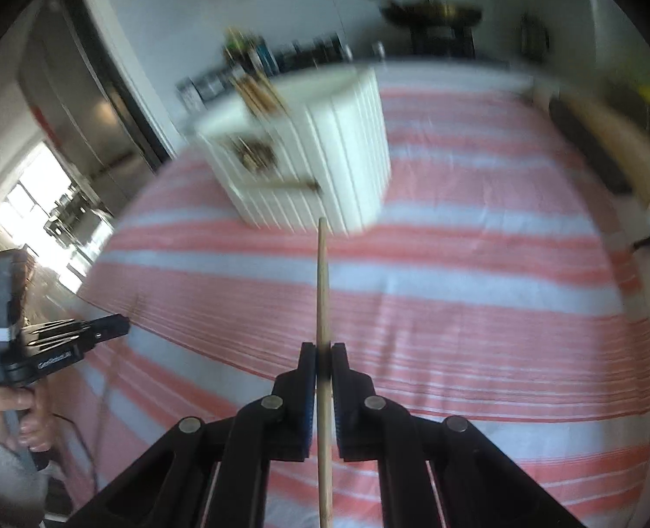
### Tell me the distance from the viewpoint to the white ribbed utensil box at (352, 153). (Unit: m) Answer in JSON.
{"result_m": 0.192}

### So how far away from us is the spot at pixel (308, 301) in this picture, in m? Answer in JSON.
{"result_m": 0.217}

### Which is the closer of the two, the spot at pixel (249, 226) or the spot at pixel (163, 185)? Answer in JSON.
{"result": "spot at pixel (249, 226)"}

